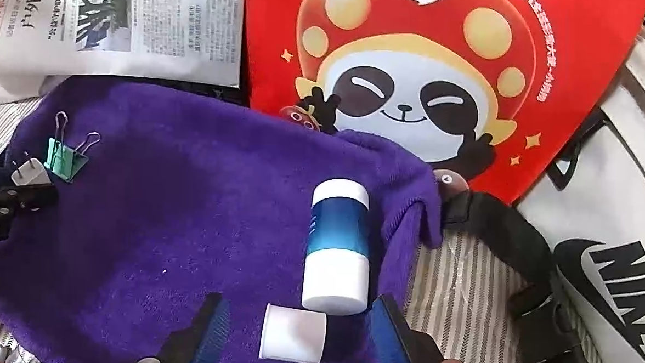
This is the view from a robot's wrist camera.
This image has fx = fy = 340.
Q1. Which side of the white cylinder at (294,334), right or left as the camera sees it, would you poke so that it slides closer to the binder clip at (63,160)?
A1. Right.

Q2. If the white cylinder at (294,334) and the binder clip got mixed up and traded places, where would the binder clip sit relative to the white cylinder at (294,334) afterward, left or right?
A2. Right.

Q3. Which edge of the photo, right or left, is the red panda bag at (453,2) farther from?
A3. Left.

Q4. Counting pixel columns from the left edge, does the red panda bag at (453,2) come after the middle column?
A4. Yes.

